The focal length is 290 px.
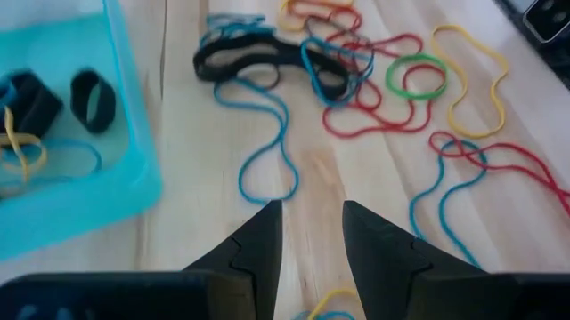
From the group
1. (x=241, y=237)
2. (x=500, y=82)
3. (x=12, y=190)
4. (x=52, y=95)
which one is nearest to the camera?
(x=241, y=237)

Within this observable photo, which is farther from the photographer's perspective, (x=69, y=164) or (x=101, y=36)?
(x=101, y=36)

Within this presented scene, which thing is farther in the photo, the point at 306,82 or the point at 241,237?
the point at 306,82

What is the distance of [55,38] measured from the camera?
0.27m

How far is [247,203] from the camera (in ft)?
0.66

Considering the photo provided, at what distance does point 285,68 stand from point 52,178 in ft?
0.66

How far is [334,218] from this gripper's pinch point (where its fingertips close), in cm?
9.3

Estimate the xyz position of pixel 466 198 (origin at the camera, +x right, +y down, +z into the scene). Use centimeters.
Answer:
(12.9, 2.6, 20.7)

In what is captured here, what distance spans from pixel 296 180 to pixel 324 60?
0.378ft

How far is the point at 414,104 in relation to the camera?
0.25 metres

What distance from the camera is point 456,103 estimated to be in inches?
9.82

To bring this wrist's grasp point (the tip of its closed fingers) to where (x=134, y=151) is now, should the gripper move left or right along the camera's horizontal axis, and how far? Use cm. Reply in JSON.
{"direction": "left", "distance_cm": 9.0}

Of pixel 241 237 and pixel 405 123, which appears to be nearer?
pixel 241 237

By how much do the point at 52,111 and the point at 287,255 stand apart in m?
0.21

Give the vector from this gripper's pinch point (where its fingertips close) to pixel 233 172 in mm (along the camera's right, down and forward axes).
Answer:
(-49, -12, 102)

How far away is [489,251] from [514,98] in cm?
15.0

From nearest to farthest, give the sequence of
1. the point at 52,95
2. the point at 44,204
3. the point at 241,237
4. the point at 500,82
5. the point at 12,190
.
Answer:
the point at 241,237 → the point at 44,204 → the point at 12,190 → the point at 52,95 → the point at 500,82

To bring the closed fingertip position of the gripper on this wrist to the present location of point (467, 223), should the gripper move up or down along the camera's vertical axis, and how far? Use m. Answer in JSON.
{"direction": "down", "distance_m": 0.023}

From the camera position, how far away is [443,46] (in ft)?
0.93

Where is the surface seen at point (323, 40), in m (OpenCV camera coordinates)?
(0.036, -0.120, 0.282)

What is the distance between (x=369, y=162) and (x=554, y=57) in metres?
0.23

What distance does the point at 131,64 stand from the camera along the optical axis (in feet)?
0.85

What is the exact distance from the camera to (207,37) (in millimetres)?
279

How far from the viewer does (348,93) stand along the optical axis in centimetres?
24.6

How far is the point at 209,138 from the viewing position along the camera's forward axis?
0.737 feet

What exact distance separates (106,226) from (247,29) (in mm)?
213

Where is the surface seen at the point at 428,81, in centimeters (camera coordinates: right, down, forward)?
(12.9, -7.4, 26.1)
